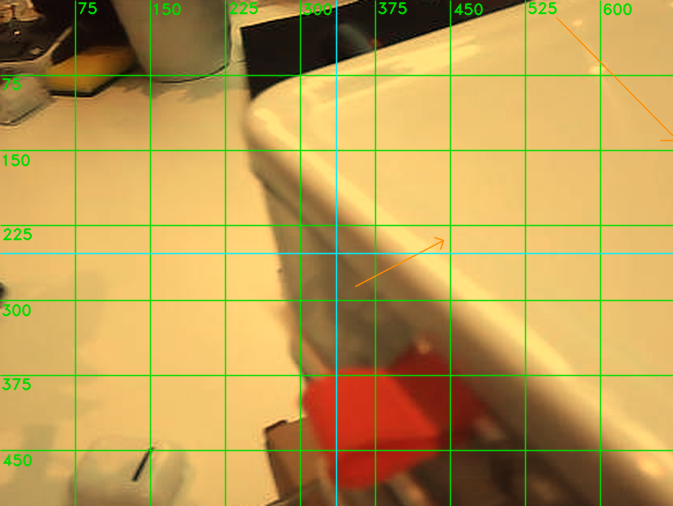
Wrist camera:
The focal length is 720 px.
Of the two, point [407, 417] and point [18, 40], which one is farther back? Point [18, 40].
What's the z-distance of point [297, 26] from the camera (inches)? About 38.6 inches.
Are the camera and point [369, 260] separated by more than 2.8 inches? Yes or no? Yes.
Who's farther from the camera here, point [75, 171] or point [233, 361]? Point [75, 171].
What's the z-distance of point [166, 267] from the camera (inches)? About 22.2 inches.
